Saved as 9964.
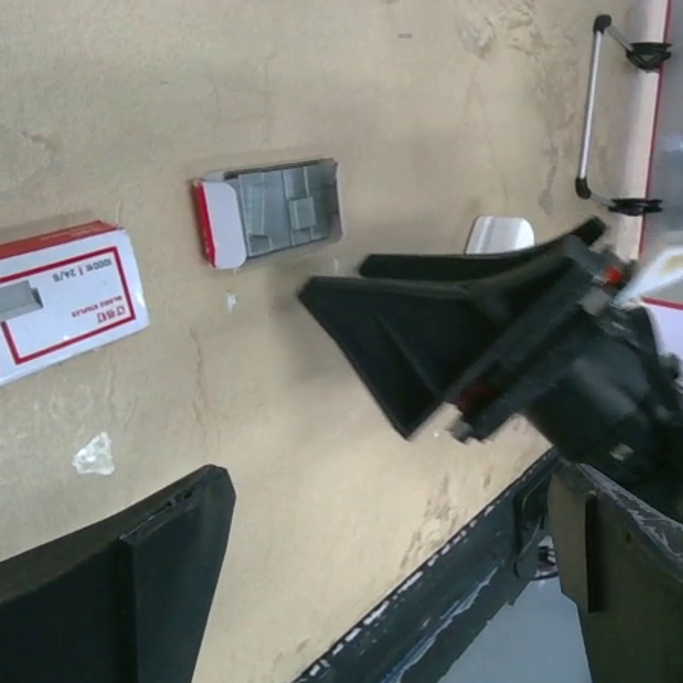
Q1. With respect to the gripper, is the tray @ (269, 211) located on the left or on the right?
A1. Left.

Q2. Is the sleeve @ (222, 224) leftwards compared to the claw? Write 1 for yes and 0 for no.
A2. 1

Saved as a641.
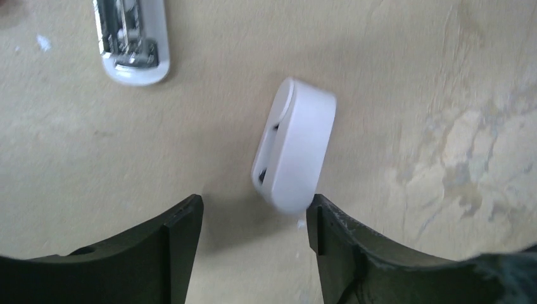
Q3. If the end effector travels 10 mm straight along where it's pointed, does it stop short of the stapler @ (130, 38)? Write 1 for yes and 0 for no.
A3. 1

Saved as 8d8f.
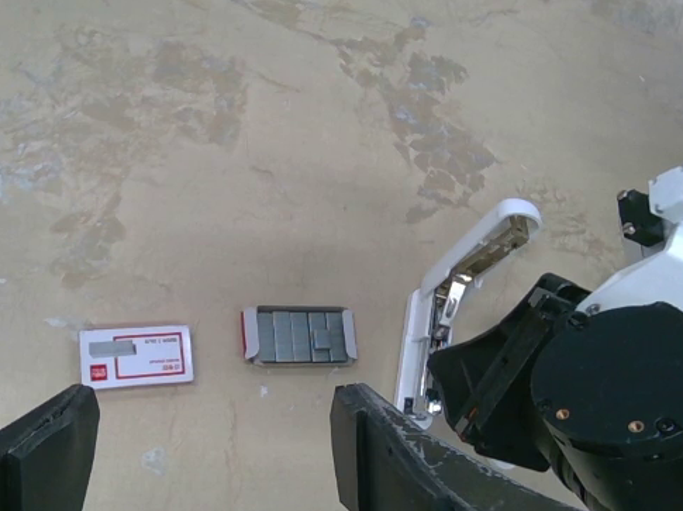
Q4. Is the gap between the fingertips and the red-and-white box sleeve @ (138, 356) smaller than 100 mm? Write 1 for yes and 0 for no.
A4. 0

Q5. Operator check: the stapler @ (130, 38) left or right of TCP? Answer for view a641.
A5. Left.

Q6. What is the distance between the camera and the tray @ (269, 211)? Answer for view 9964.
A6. Around 285 mm.

